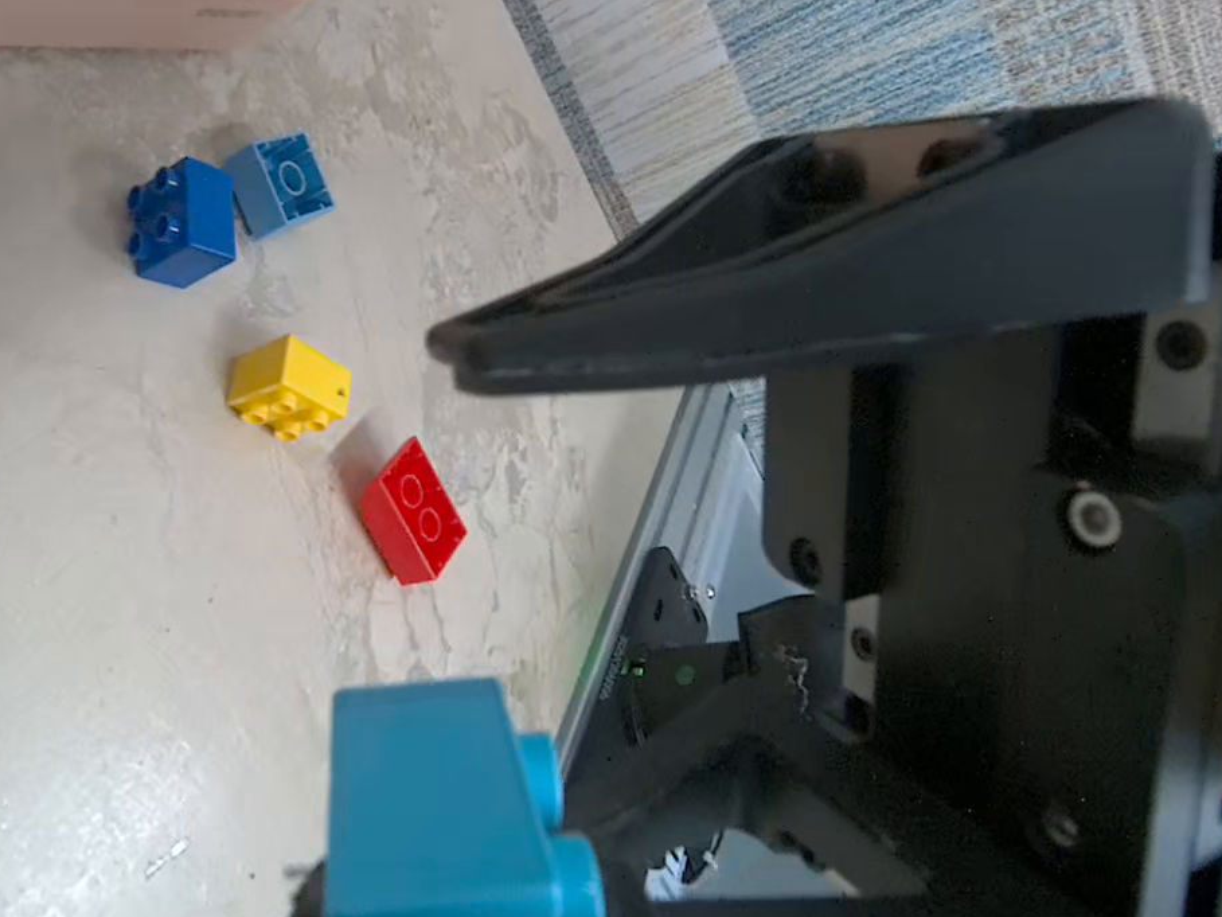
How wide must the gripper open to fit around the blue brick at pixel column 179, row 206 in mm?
35 mm
